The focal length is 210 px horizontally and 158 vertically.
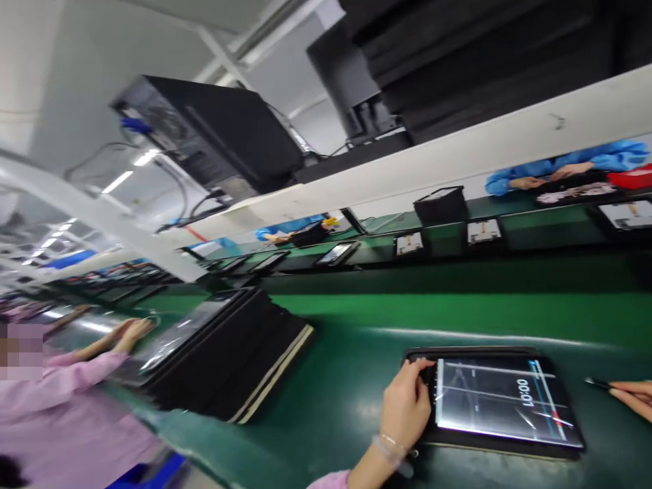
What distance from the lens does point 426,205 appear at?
88.8 cm

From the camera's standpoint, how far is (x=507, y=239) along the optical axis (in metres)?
0.532

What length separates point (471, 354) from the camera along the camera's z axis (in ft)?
1.068

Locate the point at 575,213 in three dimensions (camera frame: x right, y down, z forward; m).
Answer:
(0.790, -0.138, 0.460)

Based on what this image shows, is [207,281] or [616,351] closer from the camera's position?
[616,351]

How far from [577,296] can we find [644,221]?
388 mm

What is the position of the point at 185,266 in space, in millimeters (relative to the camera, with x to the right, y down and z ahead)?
(-328, 71, 701)

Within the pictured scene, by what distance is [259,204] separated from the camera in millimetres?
358

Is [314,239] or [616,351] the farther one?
[314,239]

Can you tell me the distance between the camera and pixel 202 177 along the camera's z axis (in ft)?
2.482

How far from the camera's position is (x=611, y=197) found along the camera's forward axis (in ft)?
1.373

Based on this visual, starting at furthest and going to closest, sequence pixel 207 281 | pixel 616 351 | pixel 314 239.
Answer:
pixel 314 239
pixel 207 281
pixel 616 351

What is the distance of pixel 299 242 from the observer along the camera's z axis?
160.1 cm

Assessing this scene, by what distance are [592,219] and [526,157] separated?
0.686 metres

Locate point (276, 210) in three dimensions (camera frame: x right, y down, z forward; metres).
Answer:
(-0.063, -0.065, 0.346)

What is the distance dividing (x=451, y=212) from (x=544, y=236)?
38.0cm

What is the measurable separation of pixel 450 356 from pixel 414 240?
1.889 ft

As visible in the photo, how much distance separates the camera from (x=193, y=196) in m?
0.769

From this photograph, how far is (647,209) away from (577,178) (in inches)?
16.39

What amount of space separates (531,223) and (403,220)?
2.193 ft

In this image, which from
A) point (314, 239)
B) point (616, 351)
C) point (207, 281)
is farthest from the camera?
point (314, 239)

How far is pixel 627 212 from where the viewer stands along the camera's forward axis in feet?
1.118
